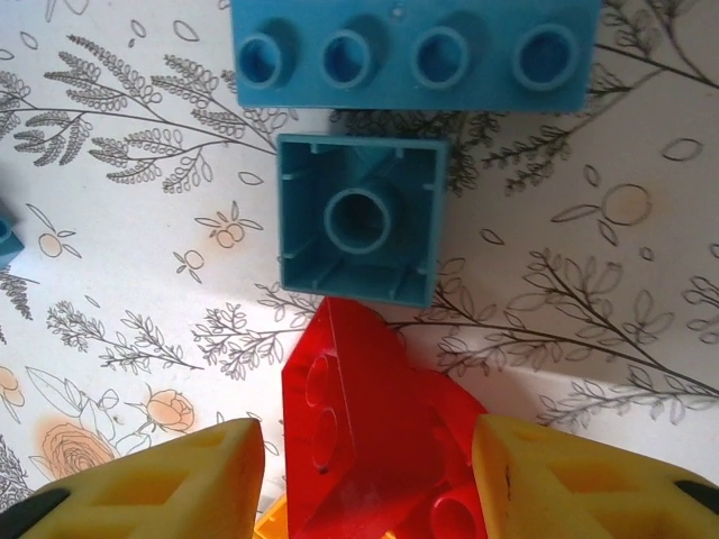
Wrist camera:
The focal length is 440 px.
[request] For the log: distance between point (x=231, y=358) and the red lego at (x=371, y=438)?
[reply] approximately 6.7 cm
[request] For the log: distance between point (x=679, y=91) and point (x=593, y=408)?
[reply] approximately 7.3 cm
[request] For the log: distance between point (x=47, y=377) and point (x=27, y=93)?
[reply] approximately 9.8 cm
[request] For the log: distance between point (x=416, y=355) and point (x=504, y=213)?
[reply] approximately 4.3 cm
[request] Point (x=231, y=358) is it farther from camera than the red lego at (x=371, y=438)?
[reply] yep
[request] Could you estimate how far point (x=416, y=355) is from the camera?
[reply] approximately 11.5 cm
